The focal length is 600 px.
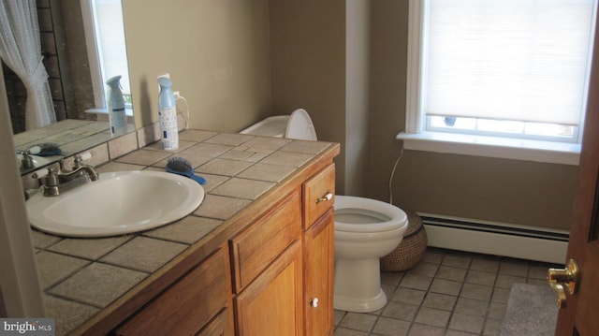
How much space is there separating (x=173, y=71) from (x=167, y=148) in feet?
1.12

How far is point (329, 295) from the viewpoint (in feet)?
7.30

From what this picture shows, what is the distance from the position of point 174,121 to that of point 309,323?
81 cm

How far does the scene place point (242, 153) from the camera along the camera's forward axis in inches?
76.9

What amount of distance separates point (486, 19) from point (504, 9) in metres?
0.09

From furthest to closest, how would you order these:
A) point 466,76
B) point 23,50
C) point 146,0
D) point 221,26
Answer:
point 466,76
point 221,26
point 146,0
point 23,50

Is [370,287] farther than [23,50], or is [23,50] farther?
[370,287]

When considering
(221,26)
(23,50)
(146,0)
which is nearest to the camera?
(23,50)

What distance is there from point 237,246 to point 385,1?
1933mm

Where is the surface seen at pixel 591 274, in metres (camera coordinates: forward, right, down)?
(1.02, 0.49, 0.18)

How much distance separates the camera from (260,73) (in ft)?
9.34

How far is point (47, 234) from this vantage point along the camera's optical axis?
1353 mm

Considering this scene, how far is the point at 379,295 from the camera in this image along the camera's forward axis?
9.07 ft

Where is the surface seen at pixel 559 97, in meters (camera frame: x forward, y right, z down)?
(2.88, 1.24, -0.33)

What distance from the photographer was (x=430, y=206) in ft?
10.7

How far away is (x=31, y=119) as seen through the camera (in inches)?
64.0

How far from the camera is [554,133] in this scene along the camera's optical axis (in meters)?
2.97

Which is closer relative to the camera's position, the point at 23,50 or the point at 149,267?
the point at 149,267

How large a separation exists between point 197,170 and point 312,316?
67cm

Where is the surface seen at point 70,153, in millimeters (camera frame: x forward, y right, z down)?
(1730, -656, -40)

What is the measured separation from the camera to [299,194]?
184cm

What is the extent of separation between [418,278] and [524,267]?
567 mm
